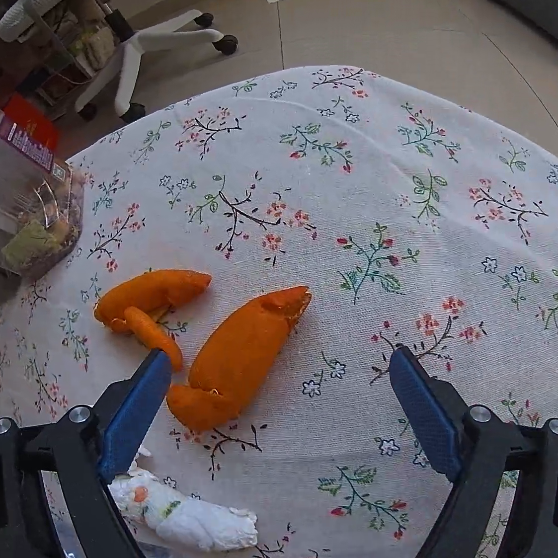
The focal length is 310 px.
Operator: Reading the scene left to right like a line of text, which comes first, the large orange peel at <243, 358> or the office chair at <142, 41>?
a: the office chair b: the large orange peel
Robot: a: the office chair
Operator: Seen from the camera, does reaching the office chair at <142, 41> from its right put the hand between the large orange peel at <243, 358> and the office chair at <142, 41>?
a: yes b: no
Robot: a: yes
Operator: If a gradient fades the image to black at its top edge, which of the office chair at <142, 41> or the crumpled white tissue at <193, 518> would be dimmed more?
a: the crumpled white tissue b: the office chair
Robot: b: the office chair
